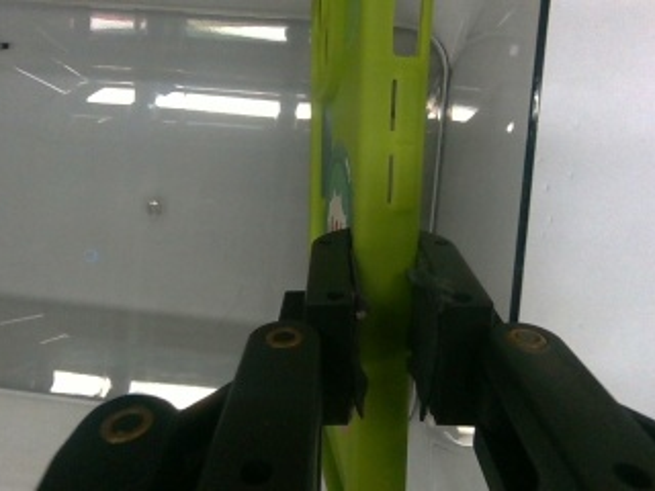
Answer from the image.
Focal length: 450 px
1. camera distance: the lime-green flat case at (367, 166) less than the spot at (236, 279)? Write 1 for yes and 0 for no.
1
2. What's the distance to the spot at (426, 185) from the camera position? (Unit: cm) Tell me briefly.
Estimated at 17.4 cm.
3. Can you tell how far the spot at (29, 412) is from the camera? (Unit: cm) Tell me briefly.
Depth: 18.9 cm.
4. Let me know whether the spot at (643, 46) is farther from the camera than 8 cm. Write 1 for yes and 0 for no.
1
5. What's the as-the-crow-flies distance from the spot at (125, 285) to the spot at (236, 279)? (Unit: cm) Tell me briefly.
Close to 4.7 cm.
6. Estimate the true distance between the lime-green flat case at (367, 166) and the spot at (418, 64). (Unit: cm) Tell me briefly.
2.1 cm or so.
